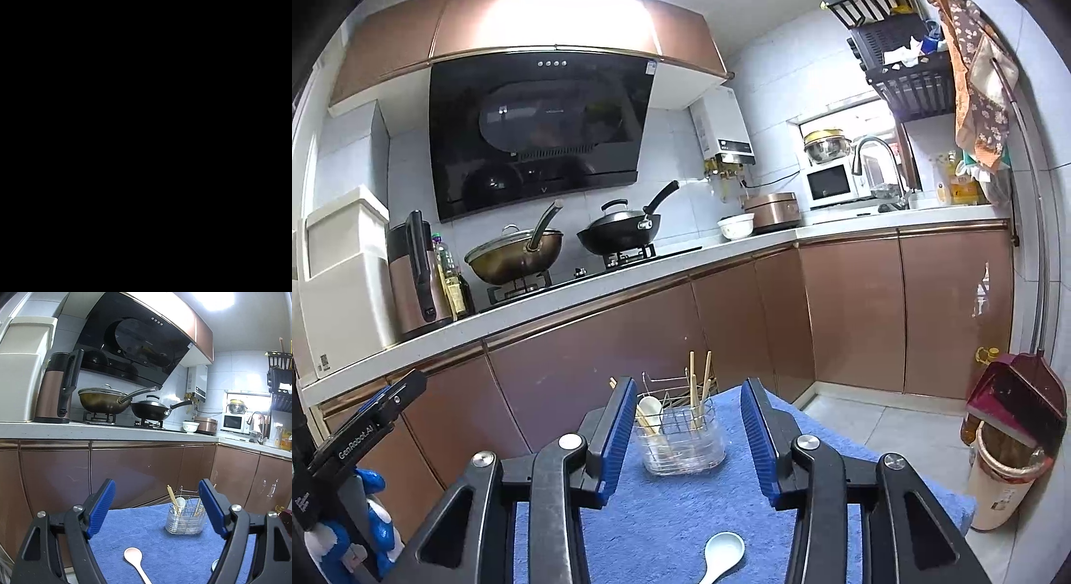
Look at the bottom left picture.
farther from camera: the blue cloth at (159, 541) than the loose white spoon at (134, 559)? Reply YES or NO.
YES

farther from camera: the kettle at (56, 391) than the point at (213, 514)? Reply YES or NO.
YES

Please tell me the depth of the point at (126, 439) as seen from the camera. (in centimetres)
approx. 52.7 centimetres

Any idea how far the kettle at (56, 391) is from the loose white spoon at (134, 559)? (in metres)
approx. 0.559 metres

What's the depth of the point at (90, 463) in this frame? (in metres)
approx. 0.449 metres

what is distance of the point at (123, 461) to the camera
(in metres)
approx. 0.541 metres

